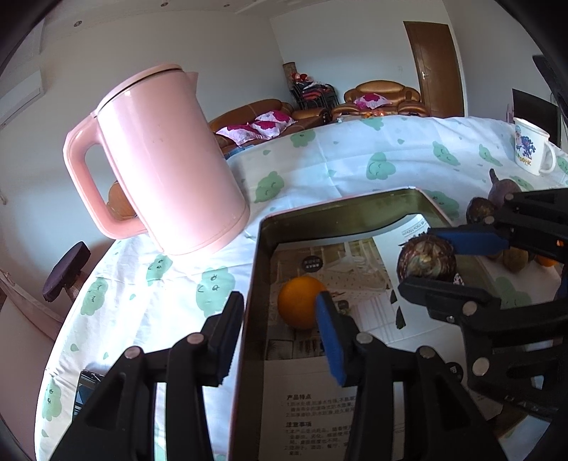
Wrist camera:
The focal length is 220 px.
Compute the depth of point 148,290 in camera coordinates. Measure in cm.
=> The depth is 23.2 centimetres.
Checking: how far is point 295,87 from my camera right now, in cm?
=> Point 295,87 sits about 328.6 centimetres away.
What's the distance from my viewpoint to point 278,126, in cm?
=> Approximately 244.9 centimetres.
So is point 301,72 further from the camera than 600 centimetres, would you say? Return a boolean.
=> false
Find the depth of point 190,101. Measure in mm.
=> Somewhere near 189 millimetres.
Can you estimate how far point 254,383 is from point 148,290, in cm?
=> Looks like 19.6 centimetres.
